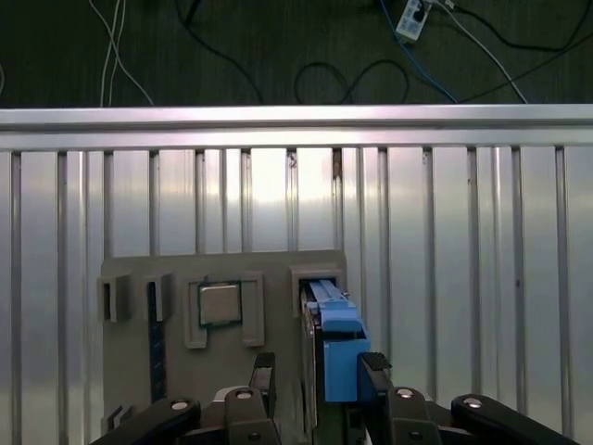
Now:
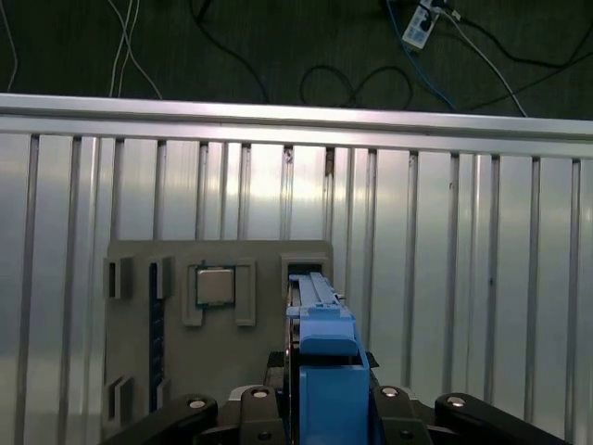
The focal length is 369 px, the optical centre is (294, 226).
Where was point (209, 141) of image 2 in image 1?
[205, 148]
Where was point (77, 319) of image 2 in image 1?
[73, 348]
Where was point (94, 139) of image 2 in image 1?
[80, 153]
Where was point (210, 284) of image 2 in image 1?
[214, 301]
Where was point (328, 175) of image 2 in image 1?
[336, 179]
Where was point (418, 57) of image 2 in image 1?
[413, 48]
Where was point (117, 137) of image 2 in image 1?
[105, 150]
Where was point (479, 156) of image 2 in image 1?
[498, 148]
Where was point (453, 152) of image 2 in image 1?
[469, 146]
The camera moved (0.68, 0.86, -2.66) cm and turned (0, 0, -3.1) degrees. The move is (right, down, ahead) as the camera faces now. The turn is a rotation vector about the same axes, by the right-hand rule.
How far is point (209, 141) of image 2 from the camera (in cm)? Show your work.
Same point in image 1: (205, 148)
Lens distortion: small
Corrected for the turn = (205, 148) rotated by (0, 0, 3.1) degrees = (209, 143)
Disparity in y = 143 − 141 = 2 px, too small to triangulate
Depth ≈ 35.0 cm
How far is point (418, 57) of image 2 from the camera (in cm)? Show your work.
Same point in image 1: (413, 48)
Lens distortion: small
Corrected for the turn = (413, 48) rotated by (0, 0, 3.1) degrees = (422, 55)
Disparity in x = 422 − 418 = 4 px, too small to triangulate
Depth ≈ 120.7 cm
